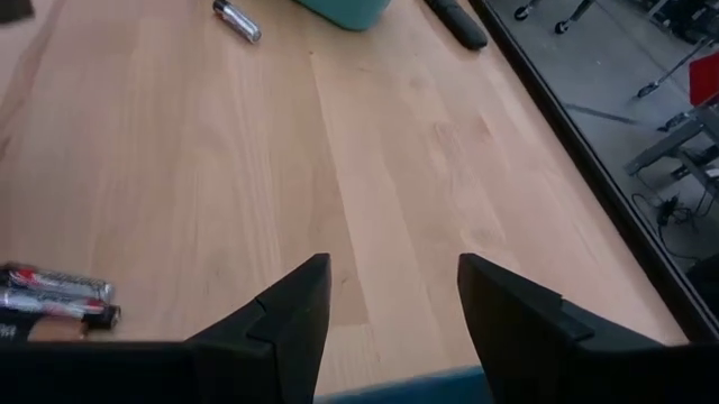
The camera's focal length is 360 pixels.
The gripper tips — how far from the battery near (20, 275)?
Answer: Something like 166 mm.
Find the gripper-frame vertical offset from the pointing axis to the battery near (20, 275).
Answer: It's 29 mm down in the gripper's frame.
